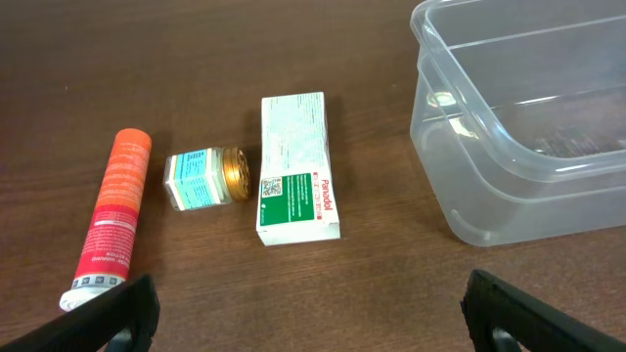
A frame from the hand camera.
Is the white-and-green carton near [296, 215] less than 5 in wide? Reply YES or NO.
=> YES
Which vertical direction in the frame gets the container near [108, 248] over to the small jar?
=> up
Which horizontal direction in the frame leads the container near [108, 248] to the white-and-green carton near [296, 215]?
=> right
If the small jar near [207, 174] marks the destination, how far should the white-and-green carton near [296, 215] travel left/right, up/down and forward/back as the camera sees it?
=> left by 2.4 in / up by 1.0 in / forward by 0.6 in
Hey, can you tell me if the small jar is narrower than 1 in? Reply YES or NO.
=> NO
